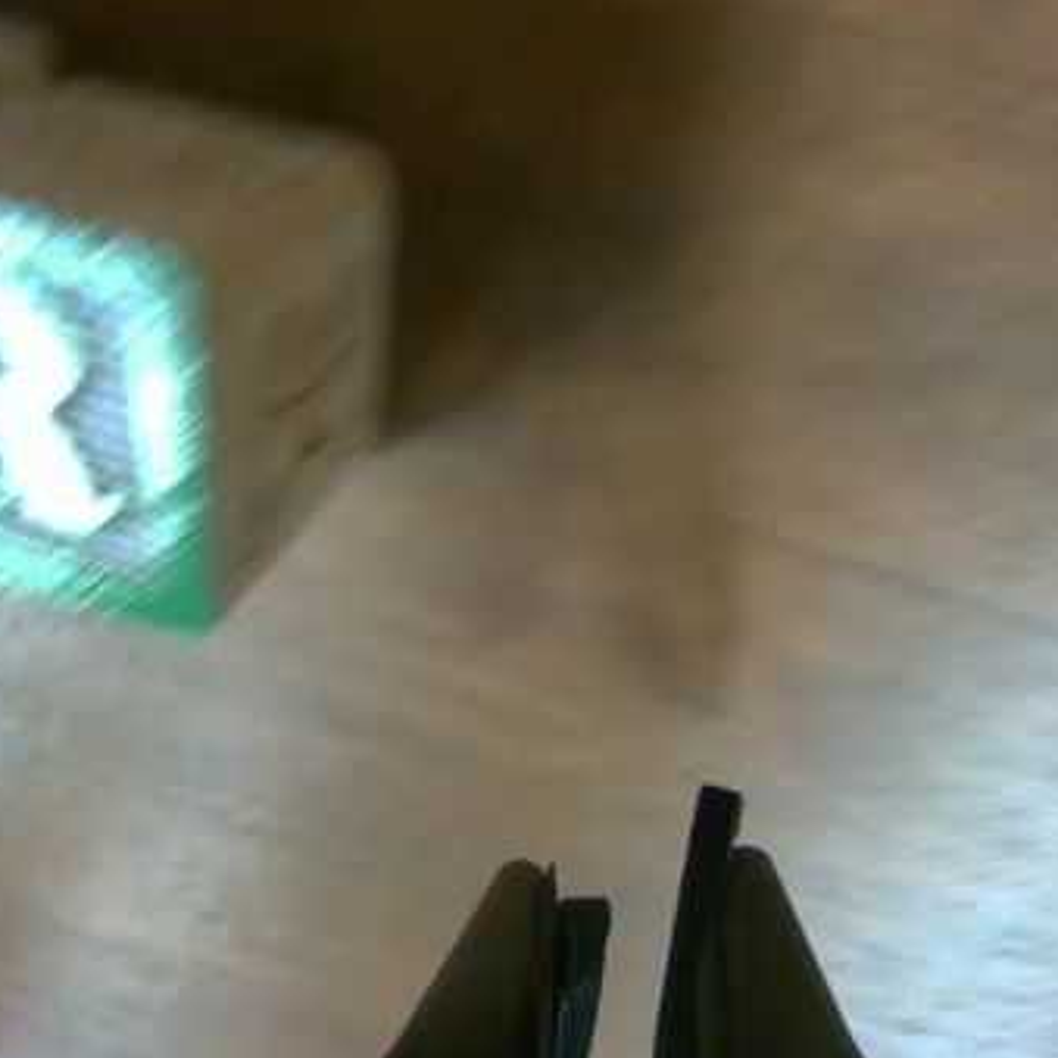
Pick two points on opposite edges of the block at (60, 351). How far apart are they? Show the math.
Physical span ≈ 4.0 cm
Opposite edges: (5, 585), (122, 93)
Span in the image = √((122 − 5)² + (585 − 93)²) = 506 px
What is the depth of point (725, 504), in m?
0.092
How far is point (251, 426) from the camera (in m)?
0.071
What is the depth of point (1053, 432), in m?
0.082
